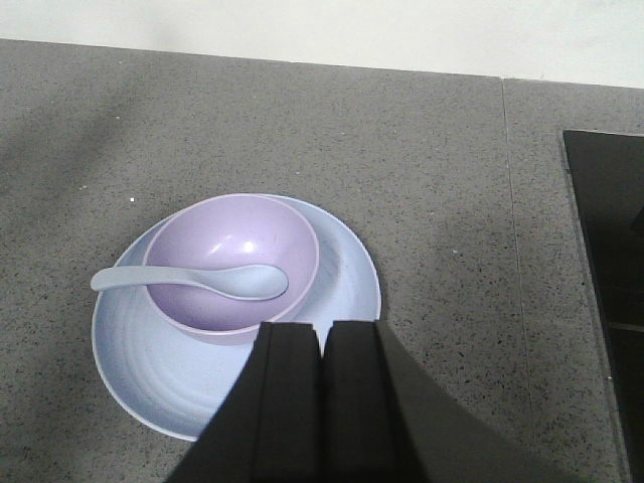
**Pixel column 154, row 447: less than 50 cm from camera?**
yes

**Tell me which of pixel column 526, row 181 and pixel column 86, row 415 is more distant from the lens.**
pixel column 526, row 181

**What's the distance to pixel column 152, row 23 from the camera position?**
approx. 67.5 cm

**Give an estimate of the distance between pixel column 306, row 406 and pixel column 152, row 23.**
approx. 70.2 cm

